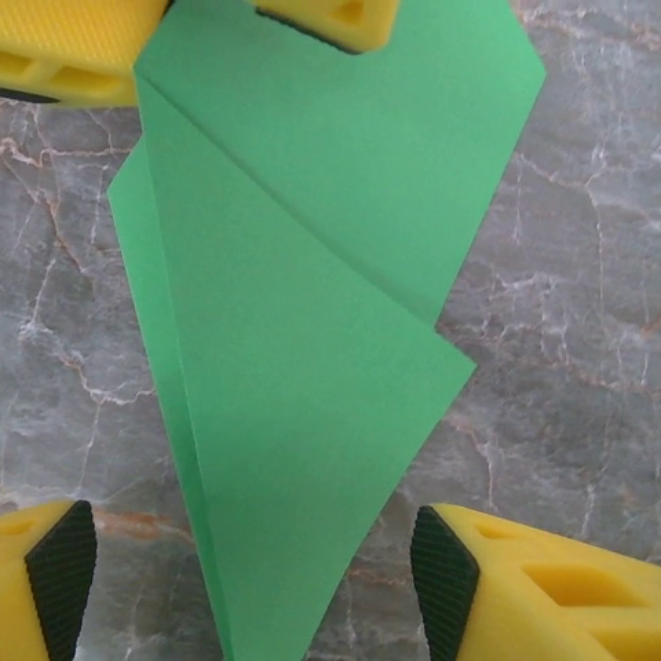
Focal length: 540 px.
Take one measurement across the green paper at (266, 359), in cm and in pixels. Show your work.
True span ~ 6.7 cm
Opposite edges: (159, 387), (419, 321)
Span in the image = sqrt((419 - 159)**2 + (387 - 321)**2) = 268 px
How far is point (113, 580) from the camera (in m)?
0.12
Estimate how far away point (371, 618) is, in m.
0.12
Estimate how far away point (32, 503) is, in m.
0.13
